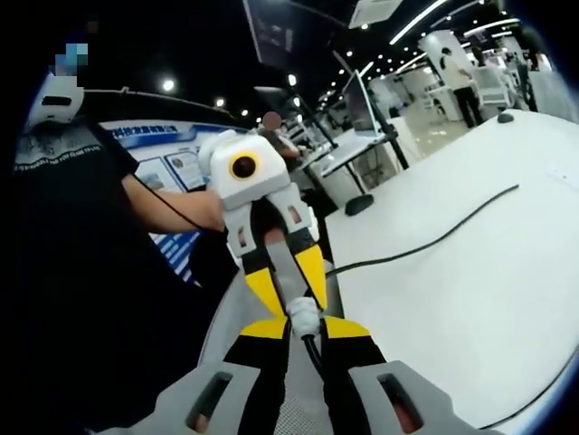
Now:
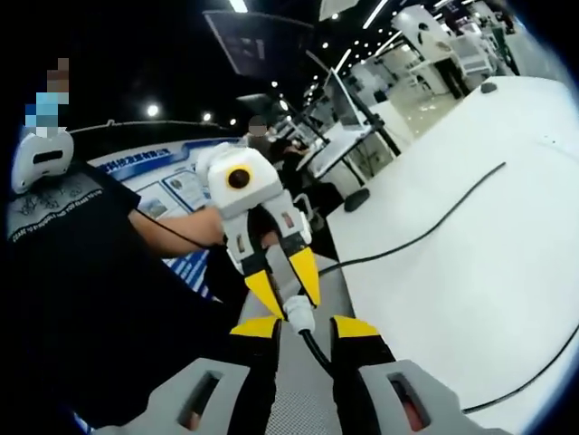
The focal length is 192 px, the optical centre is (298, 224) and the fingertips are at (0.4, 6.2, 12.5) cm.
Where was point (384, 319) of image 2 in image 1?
[376, 327]
